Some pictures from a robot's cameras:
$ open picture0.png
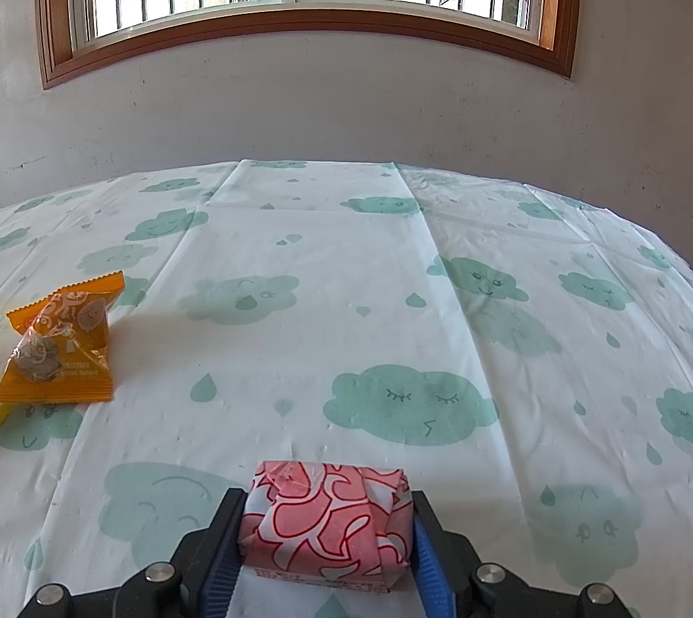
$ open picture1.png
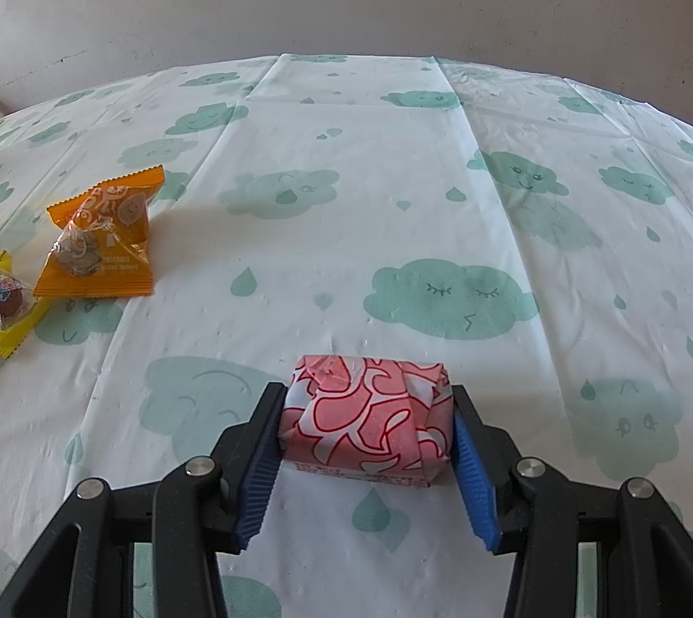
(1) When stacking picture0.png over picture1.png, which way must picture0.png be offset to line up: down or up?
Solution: up
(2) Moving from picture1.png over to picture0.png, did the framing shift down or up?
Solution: up
